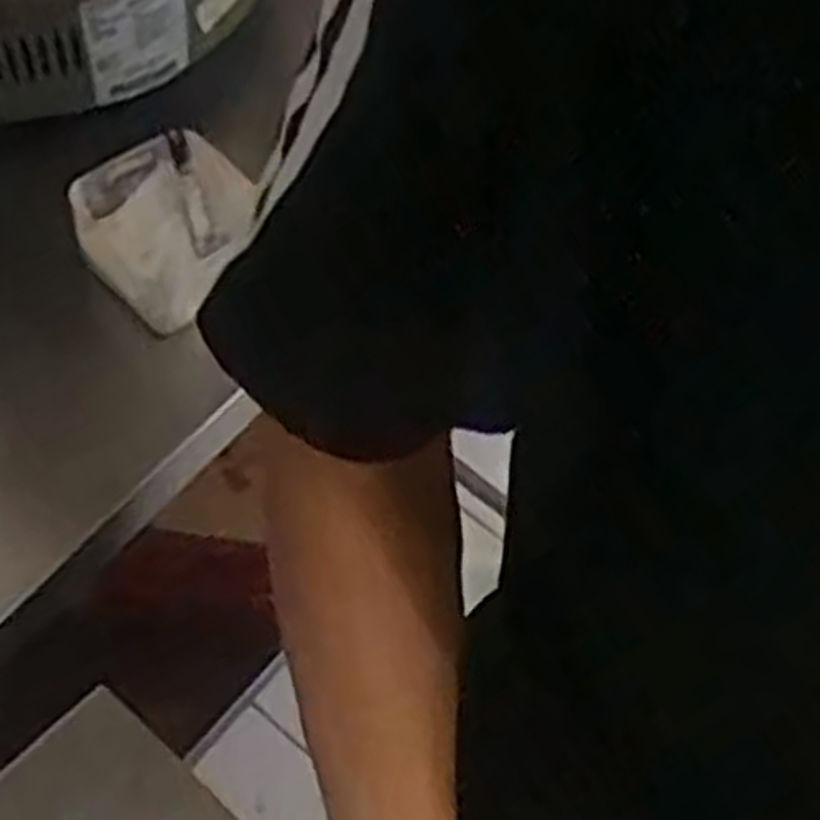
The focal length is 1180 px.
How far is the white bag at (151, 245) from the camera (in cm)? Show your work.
Endpoints: (72, 182), (199, 310)
Actual span ≈ 11.1 cm
Span in pixels = √((199 − 72)² + (310 − 182)²) = 180 px
Depth = focal length × actual span ÷ span in pixels = 1180 × 11.1 ÷ 180 = 72.8 cm
